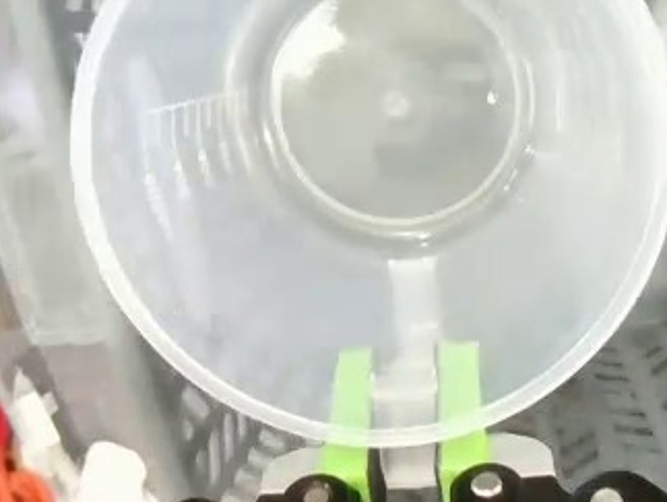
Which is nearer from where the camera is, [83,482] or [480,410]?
[480,410]

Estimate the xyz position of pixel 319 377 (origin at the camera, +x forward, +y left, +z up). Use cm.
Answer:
(14.3, 0.3, -2.4)

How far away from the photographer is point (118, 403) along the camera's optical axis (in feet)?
4.475

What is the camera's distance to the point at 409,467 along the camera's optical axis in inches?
4.87

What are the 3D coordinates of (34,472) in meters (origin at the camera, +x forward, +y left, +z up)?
(1.256, 0.542, -0.408)

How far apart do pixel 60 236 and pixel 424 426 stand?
1280 millimetres

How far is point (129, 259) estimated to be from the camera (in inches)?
4.72

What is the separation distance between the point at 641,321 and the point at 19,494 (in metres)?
1.243

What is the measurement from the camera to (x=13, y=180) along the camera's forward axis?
128.7cm

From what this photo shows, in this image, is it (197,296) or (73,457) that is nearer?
(197,296)

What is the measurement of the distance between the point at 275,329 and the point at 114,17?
7.0cm

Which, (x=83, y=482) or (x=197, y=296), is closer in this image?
(x=197, y=296)

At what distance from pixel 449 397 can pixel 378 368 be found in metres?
0.021

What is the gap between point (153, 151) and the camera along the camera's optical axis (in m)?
0.135

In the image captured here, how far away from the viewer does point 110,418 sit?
137.5 cm

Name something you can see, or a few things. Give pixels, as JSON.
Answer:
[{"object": "clear plastic measuring beaker", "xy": [380, 100]}]

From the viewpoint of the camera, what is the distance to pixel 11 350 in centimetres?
132.9

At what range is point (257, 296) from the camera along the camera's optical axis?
6.17 inches
